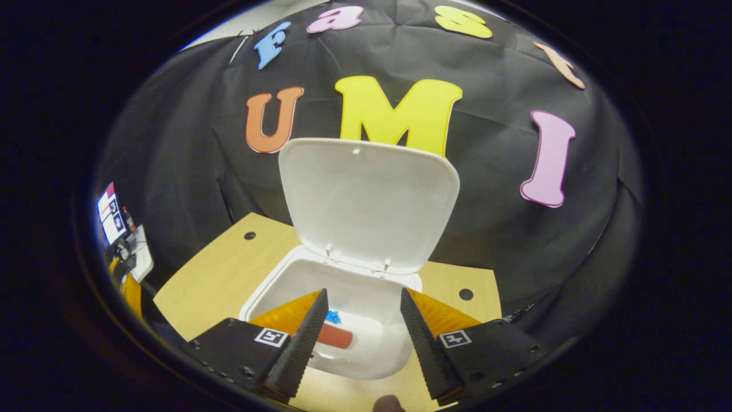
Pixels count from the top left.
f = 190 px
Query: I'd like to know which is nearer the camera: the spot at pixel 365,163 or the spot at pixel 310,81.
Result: That's the spot at pixel 365,163.
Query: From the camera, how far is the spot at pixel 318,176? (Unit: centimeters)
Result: Its depth is about 18.2 cm.
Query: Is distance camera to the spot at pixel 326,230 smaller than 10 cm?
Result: no
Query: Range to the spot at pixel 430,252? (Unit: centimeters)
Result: That's 20.6 cm.
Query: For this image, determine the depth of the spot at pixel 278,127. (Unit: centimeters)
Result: It's about 54.3 cm away.
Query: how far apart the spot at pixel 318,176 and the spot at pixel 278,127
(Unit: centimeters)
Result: Roughly 55.1 cm in a straight line.
